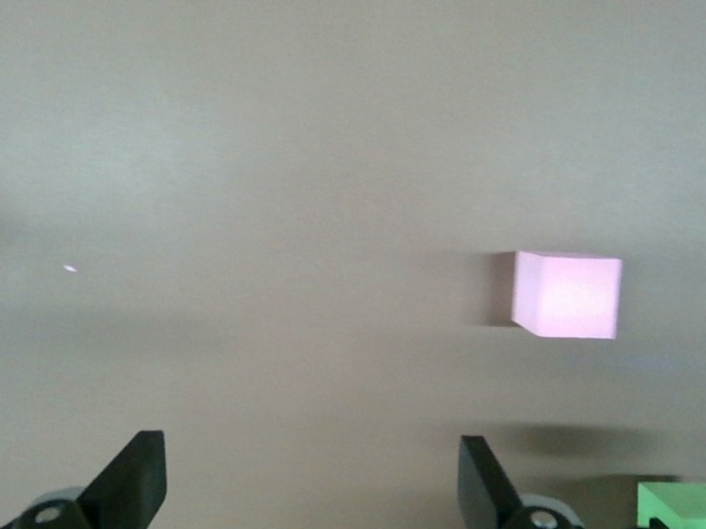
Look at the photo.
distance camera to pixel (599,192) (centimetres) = 43.4
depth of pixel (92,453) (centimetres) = 46.1
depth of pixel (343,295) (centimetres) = 44.4
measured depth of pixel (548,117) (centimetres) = 42.6
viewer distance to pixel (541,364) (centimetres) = 45.3
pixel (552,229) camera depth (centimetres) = 43.8
